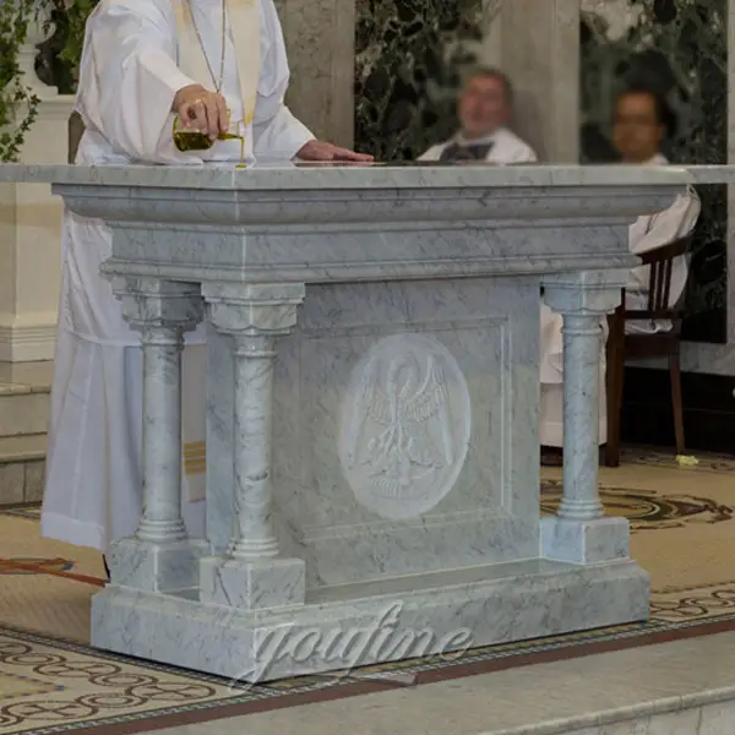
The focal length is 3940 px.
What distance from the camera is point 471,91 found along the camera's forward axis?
54.9ft

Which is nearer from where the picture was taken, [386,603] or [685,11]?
[386,603]

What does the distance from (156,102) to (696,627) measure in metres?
1.96

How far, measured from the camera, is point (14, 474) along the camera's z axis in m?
14.1

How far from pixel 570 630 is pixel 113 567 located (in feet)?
3.91

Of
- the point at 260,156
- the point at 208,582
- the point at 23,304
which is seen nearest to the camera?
the point at 208,582

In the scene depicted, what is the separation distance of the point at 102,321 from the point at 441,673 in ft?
5.53

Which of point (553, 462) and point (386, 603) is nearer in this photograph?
point (386, 603)

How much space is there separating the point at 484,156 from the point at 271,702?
9.03m

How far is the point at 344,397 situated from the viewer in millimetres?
9431

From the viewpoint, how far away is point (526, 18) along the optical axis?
17655 mm

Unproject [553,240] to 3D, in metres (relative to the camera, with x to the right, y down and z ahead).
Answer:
(0.46, -0.31, 9.75)

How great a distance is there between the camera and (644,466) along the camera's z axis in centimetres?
1629

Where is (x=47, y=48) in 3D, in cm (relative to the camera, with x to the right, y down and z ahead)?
(-147, -146, 1810)

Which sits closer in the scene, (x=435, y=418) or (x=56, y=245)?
(x=435, y=418)

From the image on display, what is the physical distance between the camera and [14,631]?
997 centimetres

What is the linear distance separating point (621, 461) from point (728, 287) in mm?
964

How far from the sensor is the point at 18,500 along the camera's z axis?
14104 millimetres

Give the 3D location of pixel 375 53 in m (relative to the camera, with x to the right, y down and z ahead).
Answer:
(0.04, -1.54, 19.32)

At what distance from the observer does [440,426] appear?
977cm

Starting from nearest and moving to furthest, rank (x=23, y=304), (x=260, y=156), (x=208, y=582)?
1. (x=208, y=582)
2. (x=260, y=156)
3. (x=23, y=304)

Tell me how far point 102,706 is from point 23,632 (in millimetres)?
1512

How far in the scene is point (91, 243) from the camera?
10.4 meters
